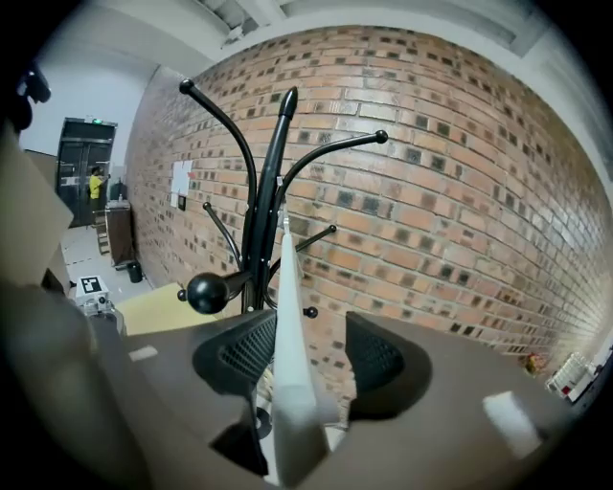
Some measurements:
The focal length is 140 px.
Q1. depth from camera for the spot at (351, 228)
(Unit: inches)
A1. About 16.8 inches.

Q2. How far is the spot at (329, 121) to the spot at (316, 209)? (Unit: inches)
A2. About 11.7 inches.

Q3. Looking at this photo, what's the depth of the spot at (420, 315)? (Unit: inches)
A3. About 15.3 inches.

